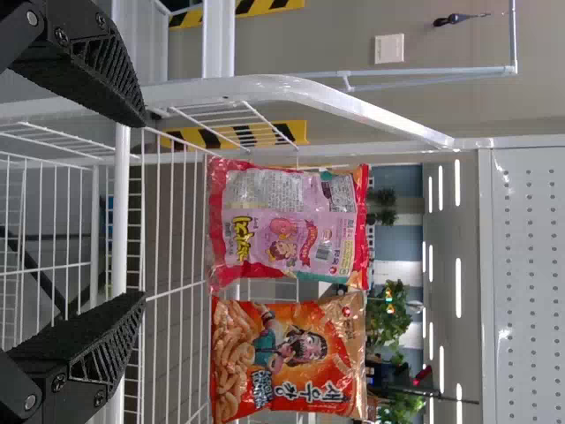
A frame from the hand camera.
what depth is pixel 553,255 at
0.424m or so.

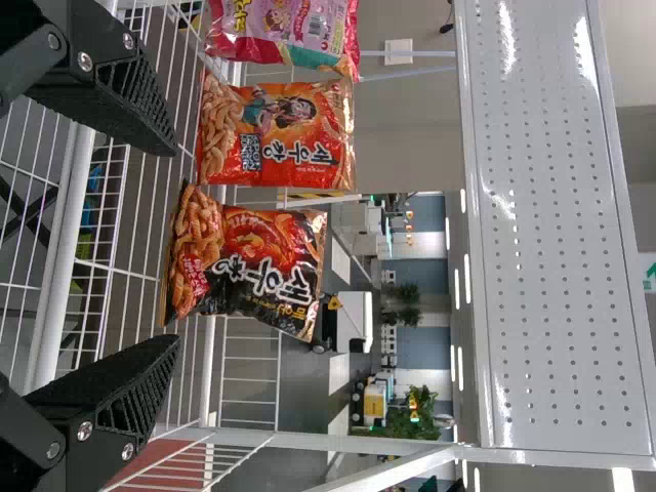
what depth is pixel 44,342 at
0.290m or so.

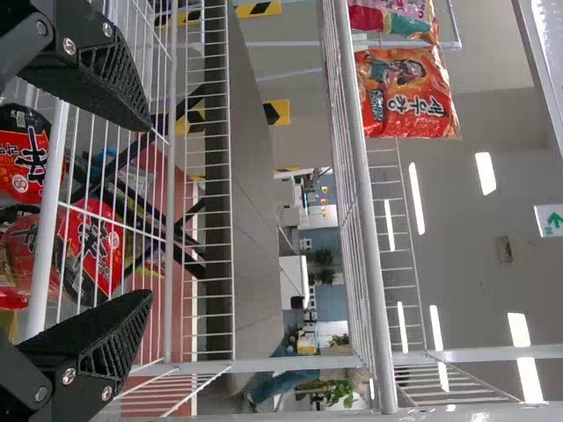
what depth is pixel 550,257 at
2.120m or so.

